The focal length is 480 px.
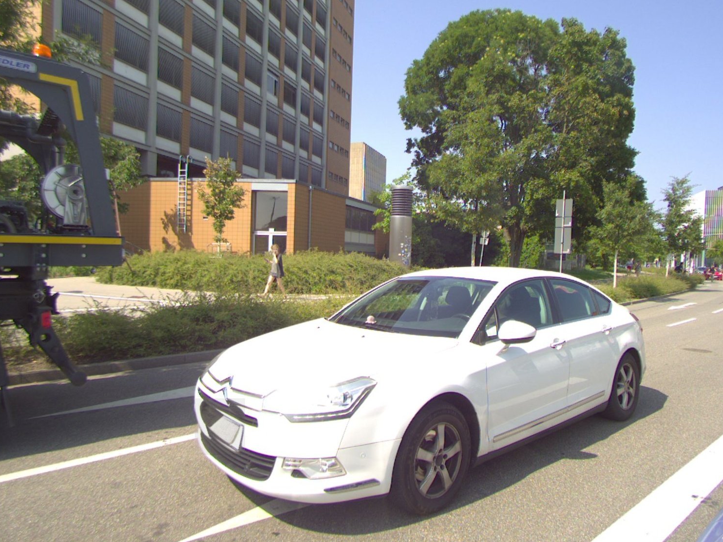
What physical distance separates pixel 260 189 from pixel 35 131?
68.5 ft

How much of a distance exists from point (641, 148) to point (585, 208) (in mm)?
4884

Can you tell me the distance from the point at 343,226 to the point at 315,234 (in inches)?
148

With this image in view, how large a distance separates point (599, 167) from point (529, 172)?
7277 millimetres

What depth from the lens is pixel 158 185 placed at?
1060 inches

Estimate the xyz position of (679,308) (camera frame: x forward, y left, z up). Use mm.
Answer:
(17263, -11226, -1292)

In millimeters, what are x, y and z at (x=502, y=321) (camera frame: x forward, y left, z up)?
(4158, -1206, -416)

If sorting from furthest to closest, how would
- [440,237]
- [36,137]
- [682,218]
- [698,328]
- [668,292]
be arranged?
[440,237] → [682,218] → [668,292] → [698,328] → [36,137]

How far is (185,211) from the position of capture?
2644 cm

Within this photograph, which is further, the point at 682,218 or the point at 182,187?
the point at 682,218

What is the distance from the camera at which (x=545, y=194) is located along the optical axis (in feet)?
96.0

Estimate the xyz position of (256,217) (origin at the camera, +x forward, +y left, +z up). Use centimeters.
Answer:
(2631, 576, 283)

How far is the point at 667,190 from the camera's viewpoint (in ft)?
99.4

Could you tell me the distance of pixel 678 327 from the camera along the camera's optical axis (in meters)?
11.9

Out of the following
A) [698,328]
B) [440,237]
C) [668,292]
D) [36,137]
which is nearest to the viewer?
[36,137]

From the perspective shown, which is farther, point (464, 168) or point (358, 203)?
point (358, 203)

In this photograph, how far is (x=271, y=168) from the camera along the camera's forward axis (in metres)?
46.0

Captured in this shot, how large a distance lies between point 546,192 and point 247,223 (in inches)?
699

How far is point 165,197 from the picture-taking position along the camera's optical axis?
1056 inches

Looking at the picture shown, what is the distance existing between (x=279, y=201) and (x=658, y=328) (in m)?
21.7

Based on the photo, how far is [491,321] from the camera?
4.18 m

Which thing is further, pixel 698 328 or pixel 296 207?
pixel 296 207

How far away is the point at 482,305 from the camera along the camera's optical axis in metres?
3.56
